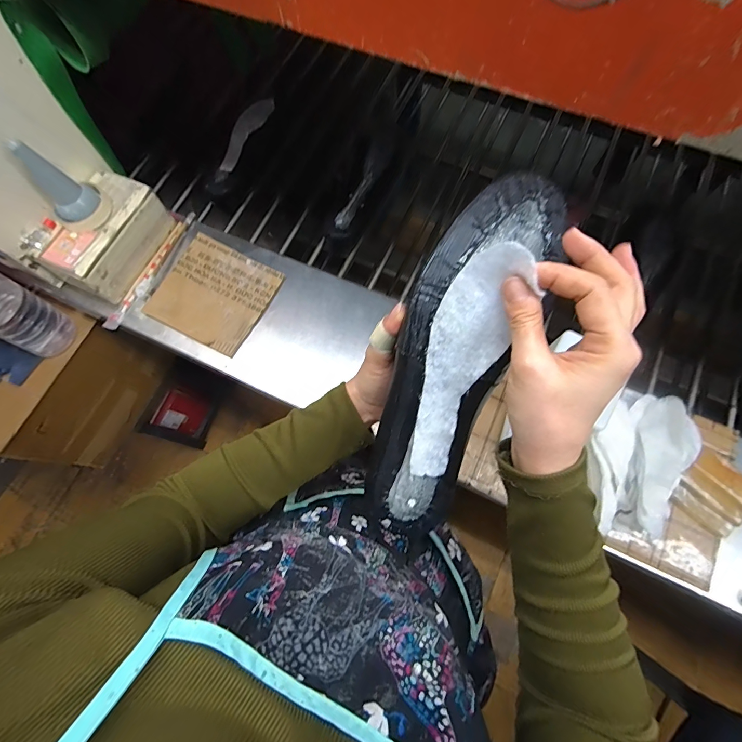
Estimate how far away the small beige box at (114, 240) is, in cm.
67.2
